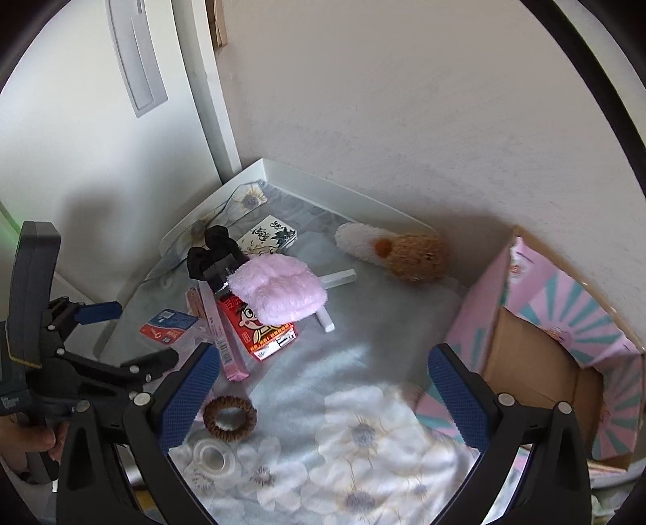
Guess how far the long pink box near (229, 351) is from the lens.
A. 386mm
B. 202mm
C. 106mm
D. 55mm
B. 202mm
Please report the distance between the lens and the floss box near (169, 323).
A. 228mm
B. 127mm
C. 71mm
A. 228mm
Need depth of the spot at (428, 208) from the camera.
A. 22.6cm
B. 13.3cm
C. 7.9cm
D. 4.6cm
A. 22.6cm
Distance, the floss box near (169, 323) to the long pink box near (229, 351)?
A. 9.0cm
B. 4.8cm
A. 9.0cm
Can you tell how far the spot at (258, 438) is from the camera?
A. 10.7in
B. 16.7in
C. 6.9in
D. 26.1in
C. 6.9in
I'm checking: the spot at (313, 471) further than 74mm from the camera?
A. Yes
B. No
A. Yes
